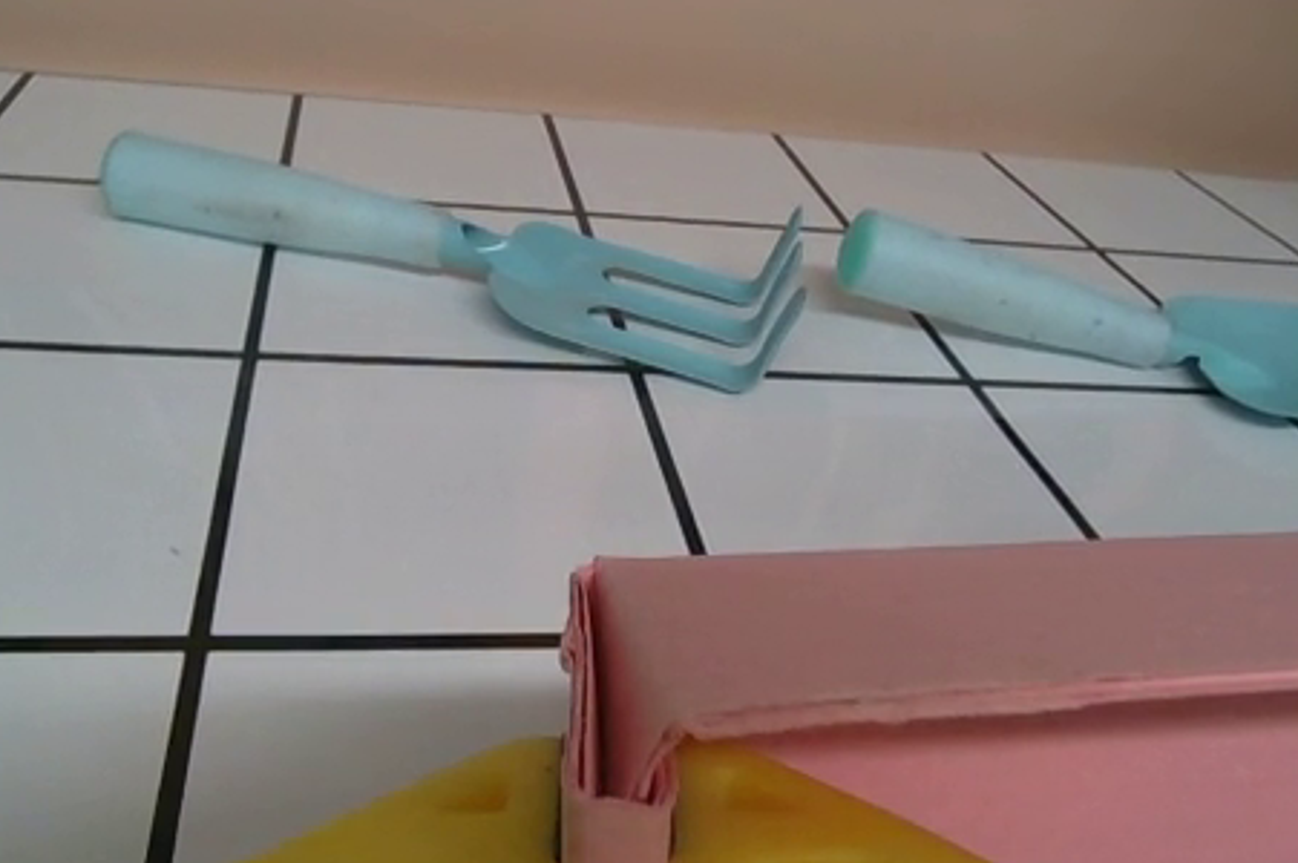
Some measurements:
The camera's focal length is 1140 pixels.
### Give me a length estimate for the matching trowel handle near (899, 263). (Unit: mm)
about 107 millimetres

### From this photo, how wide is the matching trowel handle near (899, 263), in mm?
about 22 millimetres

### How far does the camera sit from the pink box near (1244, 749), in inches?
about 4.3 inches

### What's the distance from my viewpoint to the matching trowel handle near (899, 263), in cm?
about 32.8 centimetres

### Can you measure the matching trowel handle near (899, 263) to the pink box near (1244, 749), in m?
about 0.230 metres

